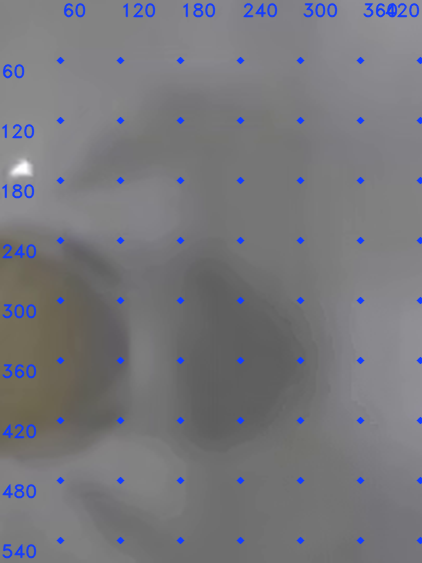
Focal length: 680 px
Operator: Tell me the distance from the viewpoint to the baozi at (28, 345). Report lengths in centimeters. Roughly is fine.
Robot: ~26 cm
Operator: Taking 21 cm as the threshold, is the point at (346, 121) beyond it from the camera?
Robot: yep
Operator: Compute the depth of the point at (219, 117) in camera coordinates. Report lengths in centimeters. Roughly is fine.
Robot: ~26 cm
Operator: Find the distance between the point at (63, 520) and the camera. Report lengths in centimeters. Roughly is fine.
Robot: ~26 cm
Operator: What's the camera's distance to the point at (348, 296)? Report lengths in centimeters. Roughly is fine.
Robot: ~26 cm
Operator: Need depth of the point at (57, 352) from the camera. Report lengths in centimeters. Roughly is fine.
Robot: ~26 cm
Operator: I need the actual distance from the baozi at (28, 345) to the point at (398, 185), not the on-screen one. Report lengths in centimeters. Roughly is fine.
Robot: ~15 cm
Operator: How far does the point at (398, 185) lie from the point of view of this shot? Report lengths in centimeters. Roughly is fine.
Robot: ~26 cm
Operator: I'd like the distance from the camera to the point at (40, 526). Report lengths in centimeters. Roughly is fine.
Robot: ~26 cm
